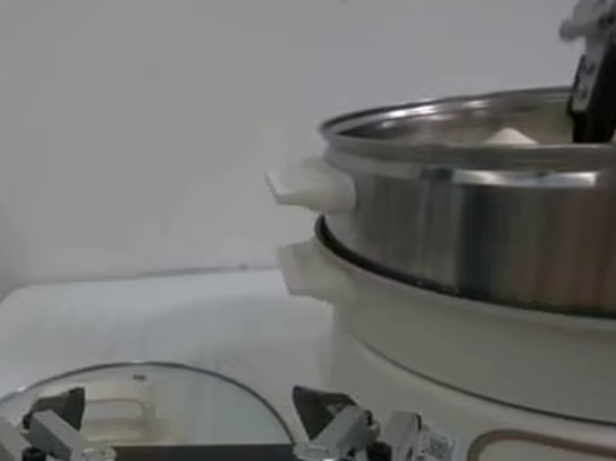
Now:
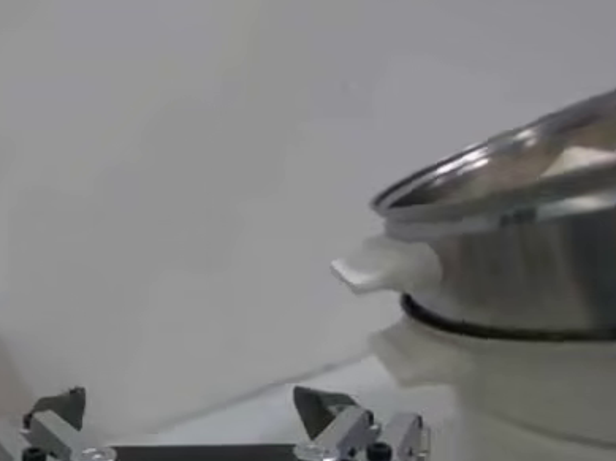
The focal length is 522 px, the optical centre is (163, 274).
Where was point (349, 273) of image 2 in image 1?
[278, 184]
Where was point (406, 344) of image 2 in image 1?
[305, 260]
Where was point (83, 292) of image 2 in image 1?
[31, 131]
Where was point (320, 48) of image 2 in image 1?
out of view
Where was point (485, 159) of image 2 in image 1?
[435, 115]
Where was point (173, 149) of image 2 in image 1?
[159, 8]
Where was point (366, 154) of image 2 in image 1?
[345, 75]
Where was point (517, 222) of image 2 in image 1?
[433, 178]
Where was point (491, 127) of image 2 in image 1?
[466, 86]
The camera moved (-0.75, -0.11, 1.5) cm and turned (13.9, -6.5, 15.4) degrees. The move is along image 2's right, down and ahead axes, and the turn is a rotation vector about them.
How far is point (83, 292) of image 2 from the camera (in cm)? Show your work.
Match in image 1: (31, 131)
Lens distortion: small
Without the rotation = (31, 131) rotated by (-13.9, 6.5, -15.4) degrees = (80, 292)
Disparity in x = 80 - 83 = -3 px, too small to triangulate
Estimated depth ~ 69.5 cm
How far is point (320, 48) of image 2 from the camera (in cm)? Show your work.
Match in image 1: out of view, so can't triangulate
Estimated depth ~ 60.6 cm
